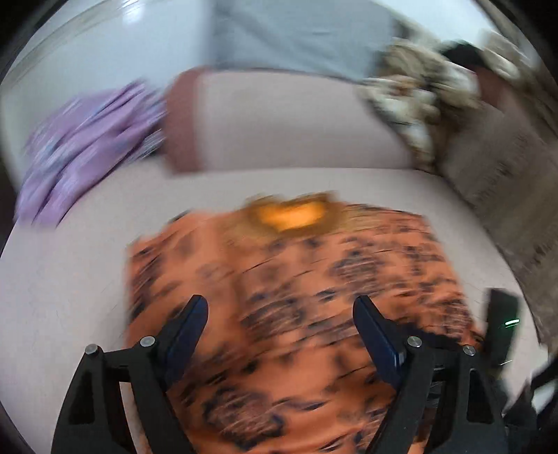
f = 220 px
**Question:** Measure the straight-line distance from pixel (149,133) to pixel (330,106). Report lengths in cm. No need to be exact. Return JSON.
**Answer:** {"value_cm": 41}

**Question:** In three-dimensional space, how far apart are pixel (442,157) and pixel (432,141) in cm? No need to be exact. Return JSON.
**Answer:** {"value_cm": 8}

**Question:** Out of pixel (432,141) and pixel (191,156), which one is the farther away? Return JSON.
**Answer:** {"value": "pixel (432,141)"}

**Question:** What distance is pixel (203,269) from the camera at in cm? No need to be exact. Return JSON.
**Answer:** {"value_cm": 22}

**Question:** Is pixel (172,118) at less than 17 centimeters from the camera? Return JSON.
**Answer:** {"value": false}

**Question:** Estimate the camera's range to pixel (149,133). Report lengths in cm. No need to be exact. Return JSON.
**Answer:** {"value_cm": 37}

